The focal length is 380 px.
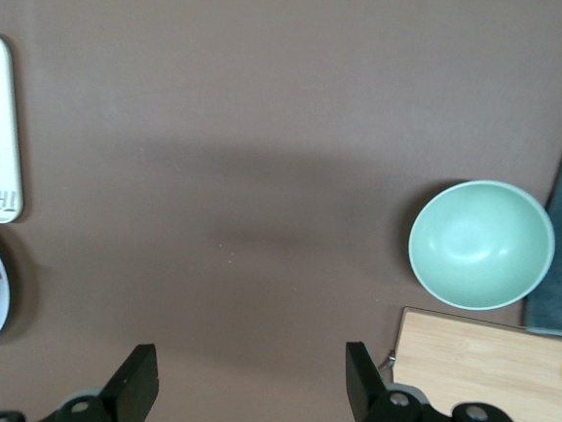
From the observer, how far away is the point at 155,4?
460 millimetres

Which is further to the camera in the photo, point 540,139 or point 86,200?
point 86,200

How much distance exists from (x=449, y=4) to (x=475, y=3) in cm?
2.5

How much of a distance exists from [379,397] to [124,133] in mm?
478

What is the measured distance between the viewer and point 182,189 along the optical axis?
1.609 ft

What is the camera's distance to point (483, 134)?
1.335 feet

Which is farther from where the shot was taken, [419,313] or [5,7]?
[5,7]

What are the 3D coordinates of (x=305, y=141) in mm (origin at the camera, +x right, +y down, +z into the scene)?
(29, -82, 448)

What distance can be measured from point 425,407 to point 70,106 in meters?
0.55

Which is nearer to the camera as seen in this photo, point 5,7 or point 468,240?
point 468,240

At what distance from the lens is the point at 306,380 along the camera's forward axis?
0.50 metres

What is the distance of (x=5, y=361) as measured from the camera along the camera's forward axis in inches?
23.82

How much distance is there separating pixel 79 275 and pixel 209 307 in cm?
20.7

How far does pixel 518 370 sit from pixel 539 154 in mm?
245

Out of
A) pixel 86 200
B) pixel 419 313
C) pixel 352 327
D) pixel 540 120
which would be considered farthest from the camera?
pixel 86 200

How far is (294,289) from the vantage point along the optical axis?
481 mm

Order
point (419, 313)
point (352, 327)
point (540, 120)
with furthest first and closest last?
point (352, 327), point (419, 313), point (540, 120)

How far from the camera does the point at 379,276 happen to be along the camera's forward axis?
0.46 m

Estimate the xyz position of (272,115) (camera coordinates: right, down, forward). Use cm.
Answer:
(-1.1, -11.4, 45.1)

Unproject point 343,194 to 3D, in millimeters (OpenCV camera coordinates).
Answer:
(74, -19, 449)

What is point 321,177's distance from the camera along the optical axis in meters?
0.45

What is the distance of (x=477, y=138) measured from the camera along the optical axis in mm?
409

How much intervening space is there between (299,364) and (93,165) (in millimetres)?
388
